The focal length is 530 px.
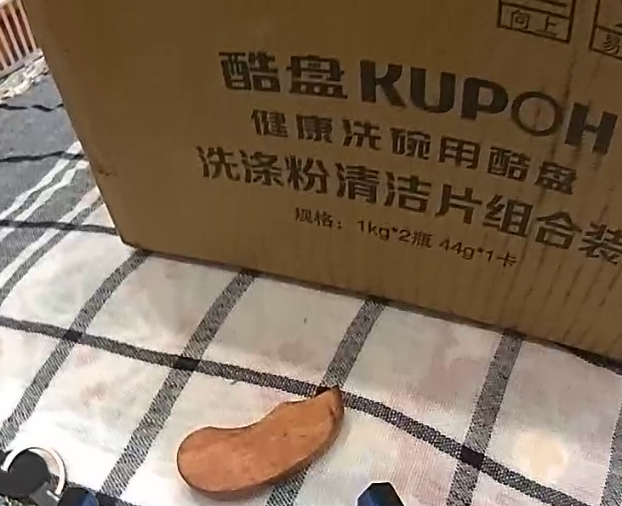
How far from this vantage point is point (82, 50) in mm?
144

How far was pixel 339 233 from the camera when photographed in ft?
0.57

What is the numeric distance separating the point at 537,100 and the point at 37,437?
190 mm

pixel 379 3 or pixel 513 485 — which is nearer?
pixel 379 3

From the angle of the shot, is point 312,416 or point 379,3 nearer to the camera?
point 379,3

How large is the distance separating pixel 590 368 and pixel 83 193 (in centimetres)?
24.8

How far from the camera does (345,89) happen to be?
5.21 inches

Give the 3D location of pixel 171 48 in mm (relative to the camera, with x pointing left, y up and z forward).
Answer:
(37, 59, 137)

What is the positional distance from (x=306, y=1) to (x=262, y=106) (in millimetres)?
37

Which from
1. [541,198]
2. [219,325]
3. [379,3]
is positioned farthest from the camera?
[219,325]

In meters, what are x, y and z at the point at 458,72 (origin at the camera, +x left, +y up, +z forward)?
(-0.036, 0.044, 0.118)

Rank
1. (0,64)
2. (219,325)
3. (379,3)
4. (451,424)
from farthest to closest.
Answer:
1. (0,64)
2. (219,325)
3. (451,424)
4. (379,3)

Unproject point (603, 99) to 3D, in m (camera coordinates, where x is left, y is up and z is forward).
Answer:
(-0.070, 0.039, 0.107)

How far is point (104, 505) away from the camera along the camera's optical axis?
14.5 cm

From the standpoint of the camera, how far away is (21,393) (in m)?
0.18

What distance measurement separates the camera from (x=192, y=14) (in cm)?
12.7

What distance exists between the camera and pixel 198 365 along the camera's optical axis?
0.18 metres

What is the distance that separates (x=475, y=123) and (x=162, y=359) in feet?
0.44

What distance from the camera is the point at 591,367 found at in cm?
17.0

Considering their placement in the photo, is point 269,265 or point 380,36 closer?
point 380,36

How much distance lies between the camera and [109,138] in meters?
0.17

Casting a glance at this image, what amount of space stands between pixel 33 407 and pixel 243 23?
0.15 meters
